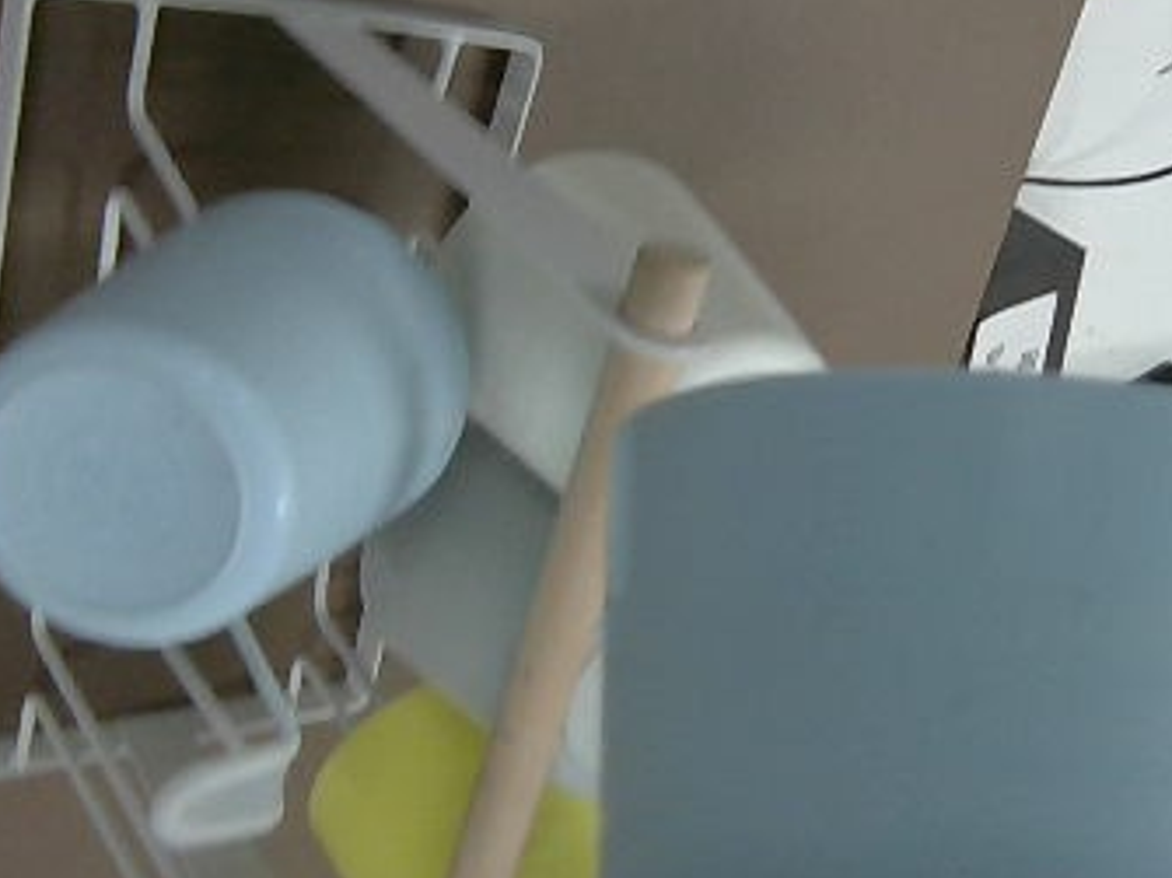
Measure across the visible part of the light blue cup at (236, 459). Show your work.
Real size ≈ 5.9 cm
Opposite edges: (113, 275), (309, 569)
Apparent size = √((309 − 113)² + (569 − 275)²) = 353 px
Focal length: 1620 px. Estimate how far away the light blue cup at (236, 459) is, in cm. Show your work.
Depth = focal length × real size ÷ apparent size = 1620 × 5.9 ÷ 353 = 27.1 cm
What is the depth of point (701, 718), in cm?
10.9
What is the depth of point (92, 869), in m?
0.494
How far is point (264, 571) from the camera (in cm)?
26.5
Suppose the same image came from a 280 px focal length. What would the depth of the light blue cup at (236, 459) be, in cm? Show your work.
Depth = focal length × real size ÷ apparent size = 280 × 5.9 ÷ 353 = 4.7 cm
